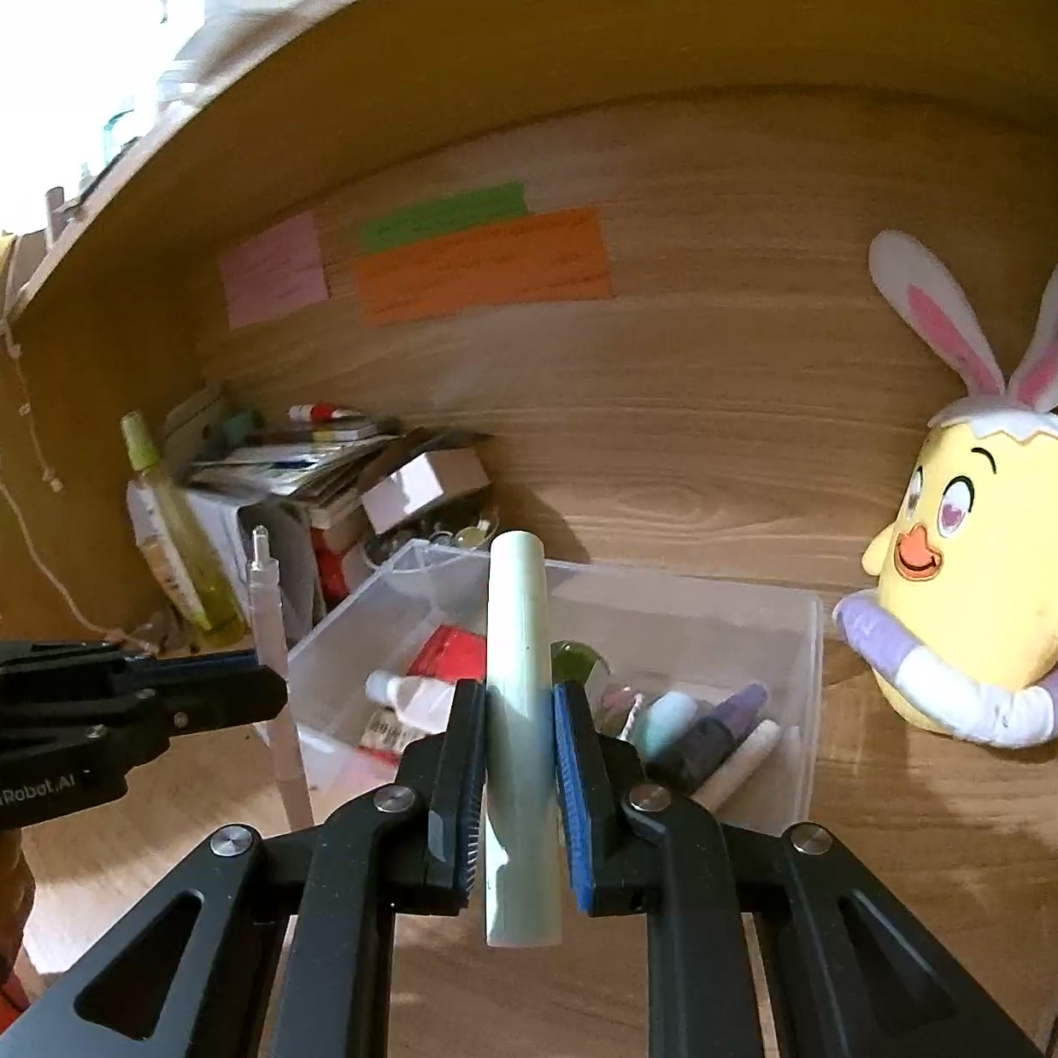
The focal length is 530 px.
A vertical line starts at the photo's centre and slides sideways. To cross the yellow chick plush before reaching a side edge, which way should it slide, left or right? Answer: right
If depth keying removed only the more distant of the pale translucent tube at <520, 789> and the yellow chick plush, would the yellow chick plush stay in the picture? Answer: no
A robot must reject the incorrect claim about distance to the camera. Which does it reject: the yellow chick plush is nearer or the pale translucent tube is nearer? Answer: the yellow chick plush is nearer
Which half of the photo should I crop off to remove the yellow chick plush, left or right? Answer: right
Reading the image from its right edge, does the purple-capped bottle at <700, 749> come later than the pale translucent tube? Answer: no
In the horizontal range covered by the purple-capped bottle at <700, 749> and the pale translucent tube, is the purple-capped bottle at <700, 749> at the right or left end? Answer: right
